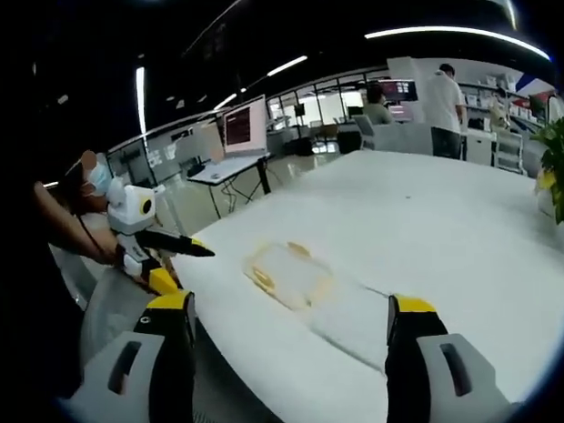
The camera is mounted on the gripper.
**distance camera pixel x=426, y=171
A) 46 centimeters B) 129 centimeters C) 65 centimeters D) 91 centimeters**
C

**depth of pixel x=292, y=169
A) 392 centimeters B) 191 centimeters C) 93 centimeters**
A

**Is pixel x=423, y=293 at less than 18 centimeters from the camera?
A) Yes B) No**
B

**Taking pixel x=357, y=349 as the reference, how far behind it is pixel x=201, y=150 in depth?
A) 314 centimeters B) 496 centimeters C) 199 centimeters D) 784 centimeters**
B

